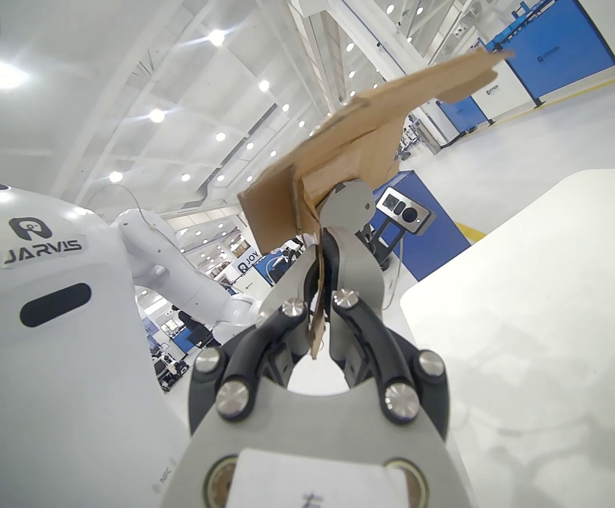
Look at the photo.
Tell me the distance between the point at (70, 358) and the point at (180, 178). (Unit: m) Around 5.804 meters.
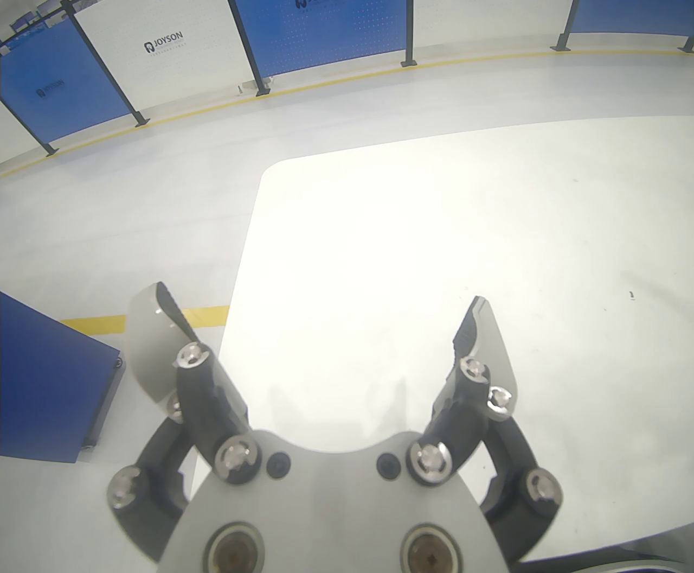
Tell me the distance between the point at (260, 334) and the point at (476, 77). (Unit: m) Around 2.883 meters.
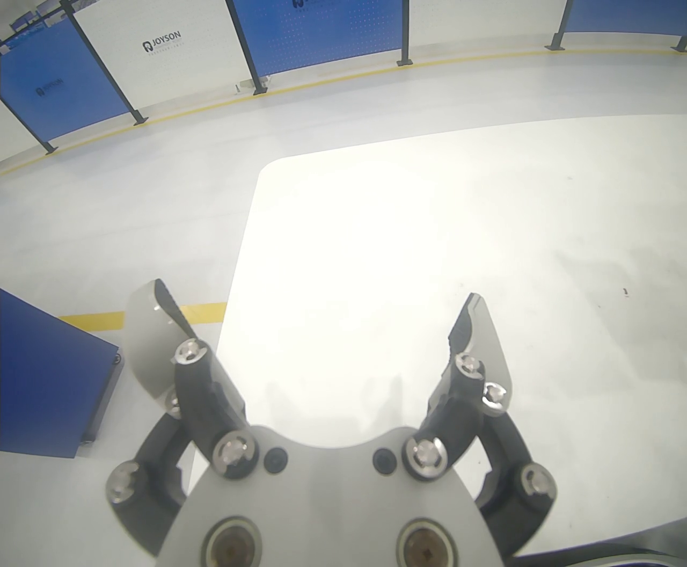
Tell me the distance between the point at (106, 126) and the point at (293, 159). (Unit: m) Around 3.938 meters.
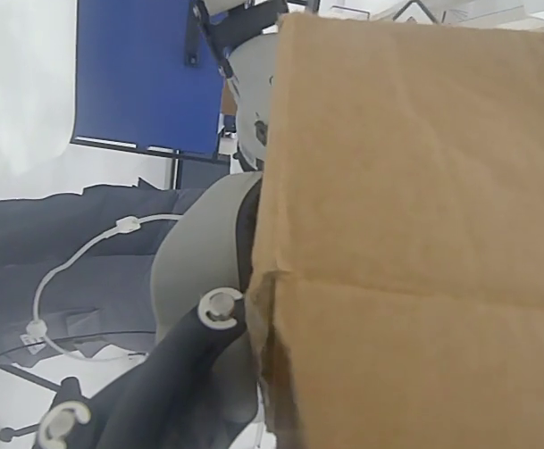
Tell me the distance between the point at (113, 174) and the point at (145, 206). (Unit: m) Around 1.885 meters.
